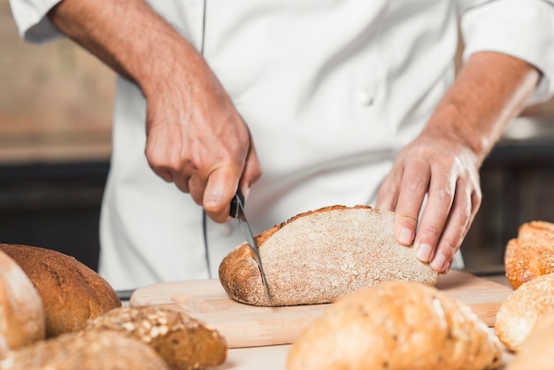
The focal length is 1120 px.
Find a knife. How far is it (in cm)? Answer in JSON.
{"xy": [248, 235], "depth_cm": 100.2}
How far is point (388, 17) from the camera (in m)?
1.214
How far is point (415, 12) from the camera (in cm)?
123.8
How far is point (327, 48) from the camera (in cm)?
117.8
